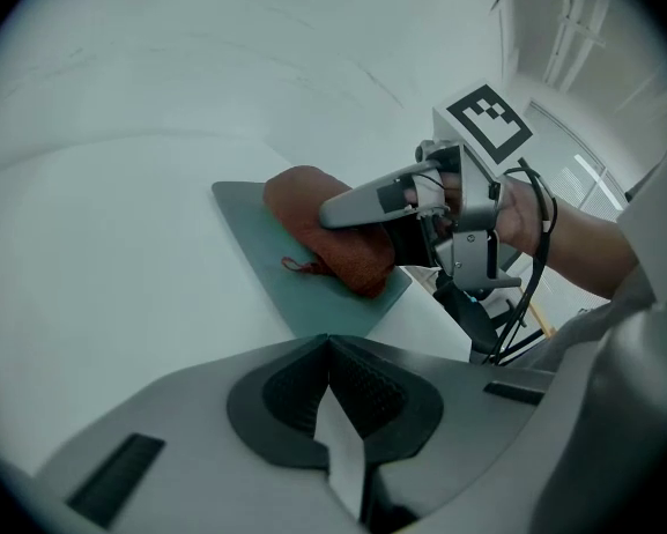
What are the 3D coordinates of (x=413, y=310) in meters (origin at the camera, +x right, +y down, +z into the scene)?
(0.100, 0.055, 0.207)

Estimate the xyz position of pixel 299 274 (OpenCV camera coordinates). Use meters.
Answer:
(-0.030, 0.007, 0.153)

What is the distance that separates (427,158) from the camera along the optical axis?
11.0cm

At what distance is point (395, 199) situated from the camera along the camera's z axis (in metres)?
0.122

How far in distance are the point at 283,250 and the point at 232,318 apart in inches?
3.04

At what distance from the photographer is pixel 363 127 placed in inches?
21.26

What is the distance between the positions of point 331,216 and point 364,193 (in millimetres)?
35

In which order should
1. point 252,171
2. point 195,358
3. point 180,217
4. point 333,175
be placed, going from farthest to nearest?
point 333,175, point 252,171, point 180,217, point 195,358

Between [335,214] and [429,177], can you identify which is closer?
[429,177]

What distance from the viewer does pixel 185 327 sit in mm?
94

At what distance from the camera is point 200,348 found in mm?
92

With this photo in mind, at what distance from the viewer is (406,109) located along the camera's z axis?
0.569 metres

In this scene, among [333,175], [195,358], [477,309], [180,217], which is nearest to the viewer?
[195,358]

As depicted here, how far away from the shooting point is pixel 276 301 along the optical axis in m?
0.129

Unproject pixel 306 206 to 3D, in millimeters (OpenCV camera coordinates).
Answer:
(-26, -59, 161)

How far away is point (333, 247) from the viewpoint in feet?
0.514

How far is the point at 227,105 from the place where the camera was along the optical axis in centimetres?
25.4

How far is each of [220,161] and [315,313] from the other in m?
0.310

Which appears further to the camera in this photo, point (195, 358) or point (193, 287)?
point (193, 287)

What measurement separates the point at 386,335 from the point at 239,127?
1.667 feet

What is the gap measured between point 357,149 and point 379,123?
0.147m

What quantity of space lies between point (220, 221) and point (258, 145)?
34.6 cm

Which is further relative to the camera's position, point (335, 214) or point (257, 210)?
point (257, 210)
